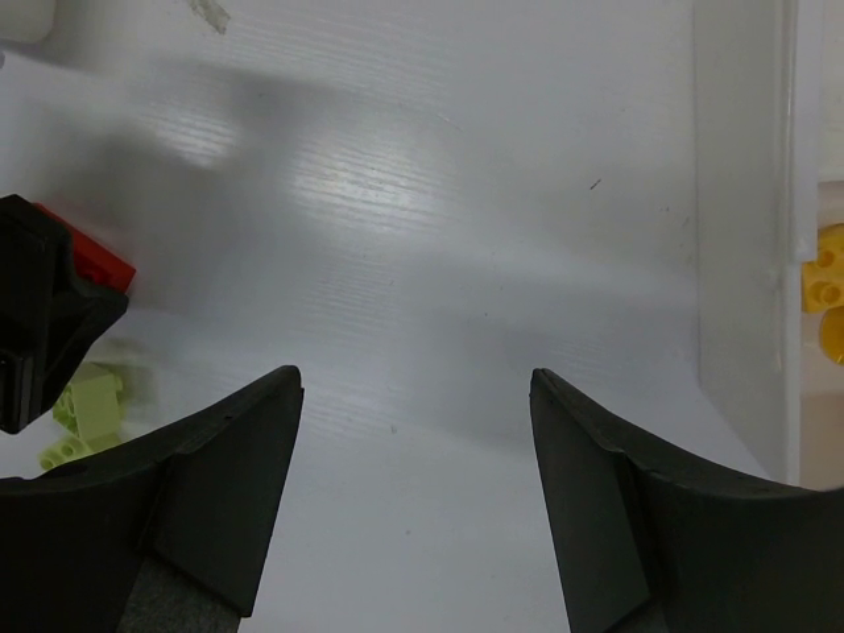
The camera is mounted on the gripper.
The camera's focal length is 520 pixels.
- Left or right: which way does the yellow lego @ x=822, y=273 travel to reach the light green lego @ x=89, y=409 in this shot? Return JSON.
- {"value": "left"}
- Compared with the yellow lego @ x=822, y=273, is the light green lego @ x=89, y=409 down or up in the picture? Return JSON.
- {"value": "down"}
